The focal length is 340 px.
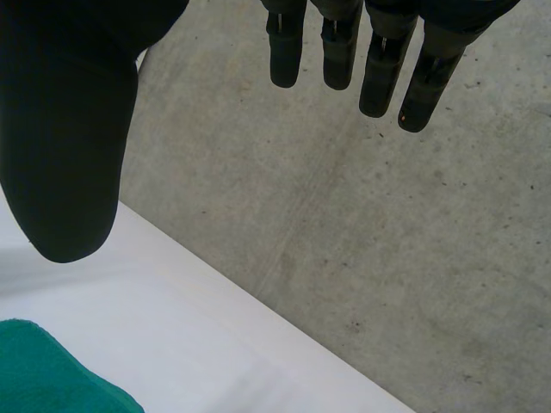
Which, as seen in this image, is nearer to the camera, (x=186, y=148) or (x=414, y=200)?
(x=414, y=200)

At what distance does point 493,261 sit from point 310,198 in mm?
348

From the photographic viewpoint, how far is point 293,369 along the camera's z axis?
21.83 inches

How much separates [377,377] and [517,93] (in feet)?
1.87

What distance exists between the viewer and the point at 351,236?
677 millimetres

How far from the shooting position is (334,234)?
690 millimetres

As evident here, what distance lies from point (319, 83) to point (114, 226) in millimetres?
540

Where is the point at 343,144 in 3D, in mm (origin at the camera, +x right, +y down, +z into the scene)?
(145, -119, 690)

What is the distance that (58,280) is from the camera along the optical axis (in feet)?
1.58

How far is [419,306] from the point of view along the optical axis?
623mm

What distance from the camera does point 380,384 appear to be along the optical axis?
0.64 m

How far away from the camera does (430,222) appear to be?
0.62 m

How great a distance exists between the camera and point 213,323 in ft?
1.88

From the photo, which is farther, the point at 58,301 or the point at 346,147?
the point at 346,147

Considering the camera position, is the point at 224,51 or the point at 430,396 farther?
the point at 224,51

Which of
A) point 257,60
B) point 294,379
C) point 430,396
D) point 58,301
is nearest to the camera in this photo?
point 58,301

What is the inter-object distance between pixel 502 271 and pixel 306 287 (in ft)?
1.16

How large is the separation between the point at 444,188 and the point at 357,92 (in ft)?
0.82

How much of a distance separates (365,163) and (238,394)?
46.3 cm

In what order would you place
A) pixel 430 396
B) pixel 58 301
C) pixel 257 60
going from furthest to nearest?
pixel 257 60 > pixel 430 396 > pixel 58 301

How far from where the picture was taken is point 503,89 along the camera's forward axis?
58.5 cm

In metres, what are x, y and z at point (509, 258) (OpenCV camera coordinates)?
(0.403, 0.093, 0.571)

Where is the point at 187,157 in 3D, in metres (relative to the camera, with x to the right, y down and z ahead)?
(-0.210, -0.113, 0.839)
